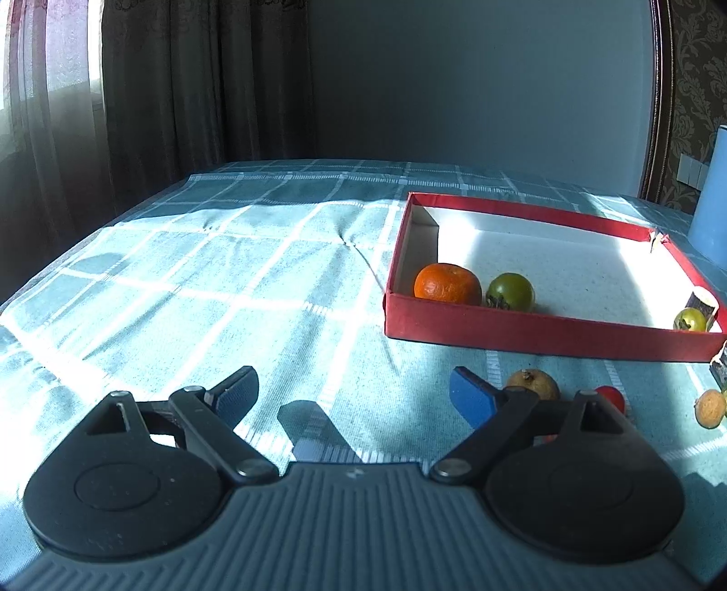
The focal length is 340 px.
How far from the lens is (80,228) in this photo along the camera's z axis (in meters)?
0.599

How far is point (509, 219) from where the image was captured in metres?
0.327

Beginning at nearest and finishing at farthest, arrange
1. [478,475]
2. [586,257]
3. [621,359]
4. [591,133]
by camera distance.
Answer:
[478,475]
[621,359]
[586,257]
[591,133]

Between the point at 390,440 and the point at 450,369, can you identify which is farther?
the point at 450,369

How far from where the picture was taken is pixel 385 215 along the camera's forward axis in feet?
1.225

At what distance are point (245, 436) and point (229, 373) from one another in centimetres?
4.7

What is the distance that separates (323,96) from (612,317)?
1269mm

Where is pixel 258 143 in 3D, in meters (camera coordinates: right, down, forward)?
(-0.307, -0.462, 0.975)

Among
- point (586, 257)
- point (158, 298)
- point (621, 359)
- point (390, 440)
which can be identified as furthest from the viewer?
point (586, 257)

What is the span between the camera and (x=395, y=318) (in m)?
0.199

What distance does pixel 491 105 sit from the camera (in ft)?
3.088

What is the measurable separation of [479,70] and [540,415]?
3.835 feet

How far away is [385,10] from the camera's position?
89.7cm

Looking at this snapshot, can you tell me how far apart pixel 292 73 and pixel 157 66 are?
0.591m

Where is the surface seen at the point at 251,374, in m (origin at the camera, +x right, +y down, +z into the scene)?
(-0.043, 0.036, 0.133)

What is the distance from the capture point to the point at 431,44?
0.913m

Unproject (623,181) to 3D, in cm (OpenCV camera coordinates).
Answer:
(90.0, -36.0, 82.5)

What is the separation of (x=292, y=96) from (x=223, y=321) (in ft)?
3.860

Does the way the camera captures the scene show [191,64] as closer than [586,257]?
No

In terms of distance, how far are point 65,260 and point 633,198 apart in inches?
40.11

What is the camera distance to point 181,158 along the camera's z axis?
2.574 ft

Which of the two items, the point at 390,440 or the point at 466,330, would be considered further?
the point at 466,330

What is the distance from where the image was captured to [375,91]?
1082 millimetres
